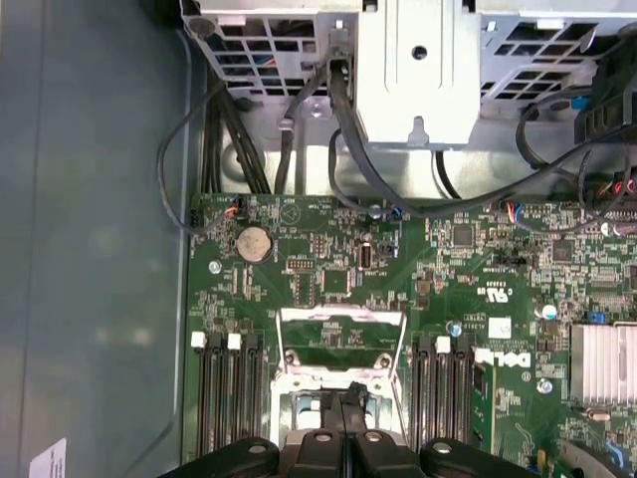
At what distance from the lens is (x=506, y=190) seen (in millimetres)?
221

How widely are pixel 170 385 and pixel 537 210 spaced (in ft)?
0.775

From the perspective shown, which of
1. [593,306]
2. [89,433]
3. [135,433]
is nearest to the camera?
[89,433]

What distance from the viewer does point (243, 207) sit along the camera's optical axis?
0.755ft

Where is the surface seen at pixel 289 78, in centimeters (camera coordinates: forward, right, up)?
(22.0, -1.6, 9.3)

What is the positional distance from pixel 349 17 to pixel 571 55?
111mm

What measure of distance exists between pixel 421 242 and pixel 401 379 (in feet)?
0.267

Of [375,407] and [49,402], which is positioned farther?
[375,407]

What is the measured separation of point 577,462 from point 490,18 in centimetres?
21.0

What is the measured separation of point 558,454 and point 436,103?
7.93 inches

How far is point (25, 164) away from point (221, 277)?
14.0cm

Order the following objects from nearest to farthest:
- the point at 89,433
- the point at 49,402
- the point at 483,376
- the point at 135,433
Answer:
the point at 49,402 < the point at 89,433 < the point at 135,433 < the point at 483,376

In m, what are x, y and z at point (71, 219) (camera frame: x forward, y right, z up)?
(0.127, -0.080, 0.008)

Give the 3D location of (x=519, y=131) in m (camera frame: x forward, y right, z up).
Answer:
(0.220, 0.113, 0.063)

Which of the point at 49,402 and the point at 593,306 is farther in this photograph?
the point at 593,306

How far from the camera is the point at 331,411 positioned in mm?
136

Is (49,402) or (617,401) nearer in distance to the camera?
(49,402)

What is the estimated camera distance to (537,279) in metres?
0.230

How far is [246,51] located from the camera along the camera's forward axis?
19.2 centimetres

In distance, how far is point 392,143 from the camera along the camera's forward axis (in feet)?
0.513

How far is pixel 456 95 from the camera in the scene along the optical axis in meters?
0.153

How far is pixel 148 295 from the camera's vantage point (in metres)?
0.192

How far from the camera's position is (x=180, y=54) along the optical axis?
0.221m
